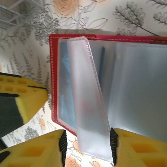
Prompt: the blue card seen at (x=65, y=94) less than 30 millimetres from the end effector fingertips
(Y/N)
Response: N

